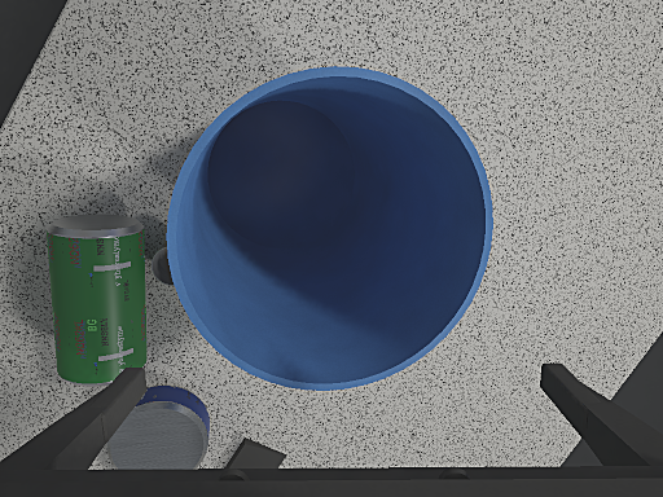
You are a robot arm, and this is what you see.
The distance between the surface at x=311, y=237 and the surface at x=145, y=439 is 226 millimetres.
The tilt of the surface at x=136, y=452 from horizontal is 0°.
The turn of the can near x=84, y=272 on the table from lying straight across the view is 86°.
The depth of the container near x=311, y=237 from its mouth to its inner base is 225 millimetres.
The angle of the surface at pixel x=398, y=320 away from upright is 0°.
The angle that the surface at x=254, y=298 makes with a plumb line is 0°.
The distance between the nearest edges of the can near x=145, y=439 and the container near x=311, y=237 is 149 millimetres.
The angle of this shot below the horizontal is 71°.
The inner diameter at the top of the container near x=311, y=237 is 126 millimetres.
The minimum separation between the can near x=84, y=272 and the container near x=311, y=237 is 51 millimetres.
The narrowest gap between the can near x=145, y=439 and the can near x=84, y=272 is 36 millimetres.
